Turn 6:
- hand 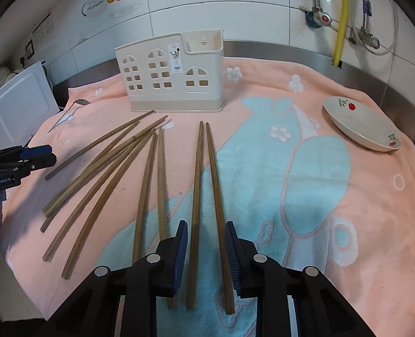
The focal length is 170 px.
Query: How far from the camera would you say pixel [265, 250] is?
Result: 12.3 centimeters.
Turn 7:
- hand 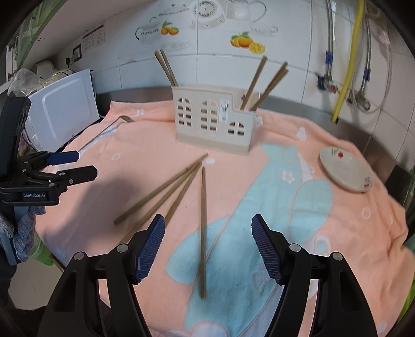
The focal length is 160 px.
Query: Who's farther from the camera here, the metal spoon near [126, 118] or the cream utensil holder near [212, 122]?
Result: The metal spoon.
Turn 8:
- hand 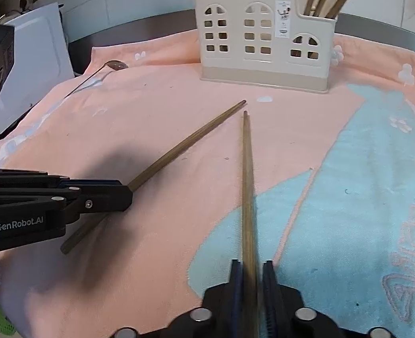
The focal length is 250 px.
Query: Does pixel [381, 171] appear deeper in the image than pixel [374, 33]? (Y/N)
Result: N.
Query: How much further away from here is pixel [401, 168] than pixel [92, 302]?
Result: 4.7 centimeters.
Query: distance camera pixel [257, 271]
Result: 11.8 centimeters.
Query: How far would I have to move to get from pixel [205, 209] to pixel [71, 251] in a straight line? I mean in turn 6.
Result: 14.8 centimeters.
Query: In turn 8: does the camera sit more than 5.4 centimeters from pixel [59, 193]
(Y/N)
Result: Y.
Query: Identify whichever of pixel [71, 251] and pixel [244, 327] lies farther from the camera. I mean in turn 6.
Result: Pixel [71, 251].
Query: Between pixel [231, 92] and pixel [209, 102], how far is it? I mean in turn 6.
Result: 10.2 centimeters.
